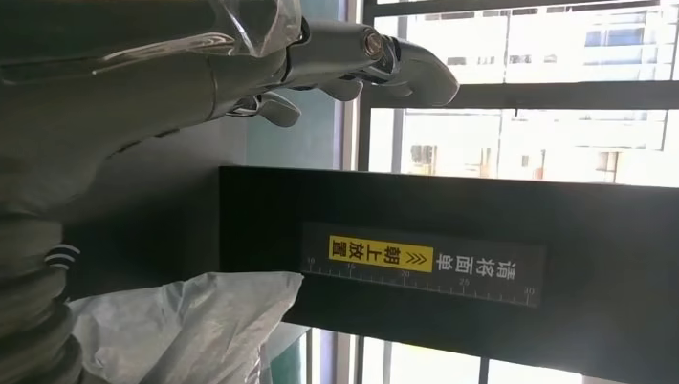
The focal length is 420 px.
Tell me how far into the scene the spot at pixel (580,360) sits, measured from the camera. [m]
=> 0.294 metres
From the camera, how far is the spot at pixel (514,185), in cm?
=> 31.0 centimetres
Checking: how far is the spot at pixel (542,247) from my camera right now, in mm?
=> 301 millimetres
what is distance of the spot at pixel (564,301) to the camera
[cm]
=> 29.6 centimetres
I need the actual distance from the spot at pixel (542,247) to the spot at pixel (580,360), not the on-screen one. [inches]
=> 3.4 inches
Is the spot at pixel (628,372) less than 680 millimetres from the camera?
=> yes
